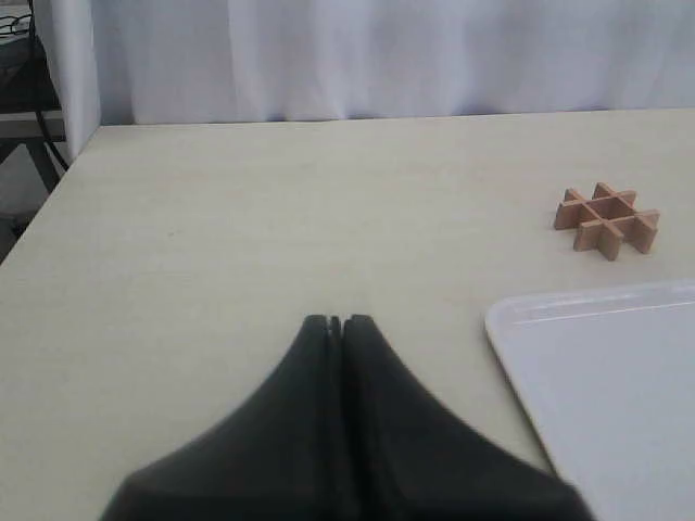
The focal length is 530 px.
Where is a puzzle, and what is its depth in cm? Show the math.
Location: (606, 221)
Opposite edges: (599, 250), (615, 191)
Size in the image = sqrt((615 - 599)^2 + (250 - 191)^2) = 61 px
Real size: about 5.5 cm
Distance = focal length * real size / size in the image = 530 * 5.5 / 61 = 47.8 cm
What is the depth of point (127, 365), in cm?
34.5
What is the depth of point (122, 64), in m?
0.618
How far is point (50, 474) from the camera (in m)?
0.283
